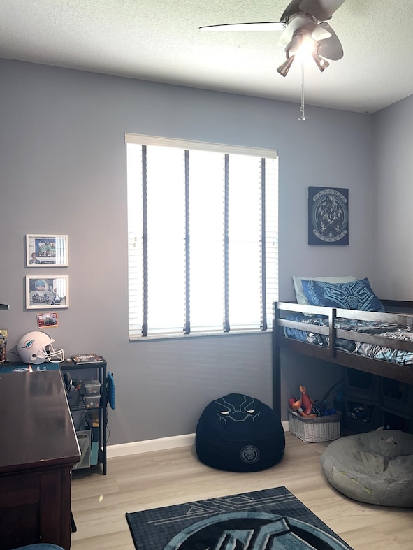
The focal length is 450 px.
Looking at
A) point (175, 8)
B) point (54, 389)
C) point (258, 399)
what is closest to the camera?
point (54, 389)

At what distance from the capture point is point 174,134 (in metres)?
3.31

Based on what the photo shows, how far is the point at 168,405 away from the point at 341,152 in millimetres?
2519

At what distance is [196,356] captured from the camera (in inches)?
133

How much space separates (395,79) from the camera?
10.6ft

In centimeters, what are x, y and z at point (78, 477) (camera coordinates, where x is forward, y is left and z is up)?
(281, 79, -126)

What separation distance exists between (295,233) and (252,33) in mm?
1597

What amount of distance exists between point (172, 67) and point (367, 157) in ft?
6.27

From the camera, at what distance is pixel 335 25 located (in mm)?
2489

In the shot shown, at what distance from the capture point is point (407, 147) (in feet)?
11.7

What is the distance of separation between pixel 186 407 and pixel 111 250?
1277 millimetres

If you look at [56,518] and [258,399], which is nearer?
[56,518]

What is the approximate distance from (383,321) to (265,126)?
1888mm

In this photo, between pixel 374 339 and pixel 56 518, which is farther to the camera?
pixel 374 339

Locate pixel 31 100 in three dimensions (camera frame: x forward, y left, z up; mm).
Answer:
(2957, 1146, 1141)

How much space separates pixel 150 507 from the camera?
2440mm

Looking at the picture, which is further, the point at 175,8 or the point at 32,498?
the point at 175,8

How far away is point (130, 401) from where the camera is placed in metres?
3.19

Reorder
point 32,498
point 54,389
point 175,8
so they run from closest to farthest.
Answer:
point 32,498
point 54,389
point 175,8

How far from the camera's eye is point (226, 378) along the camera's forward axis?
3.46m

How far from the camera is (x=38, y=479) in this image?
108cm

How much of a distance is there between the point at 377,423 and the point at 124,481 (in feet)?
6.31

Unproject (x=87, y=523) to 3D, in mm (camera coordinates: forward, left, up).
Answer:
(2286, 600, -1252)
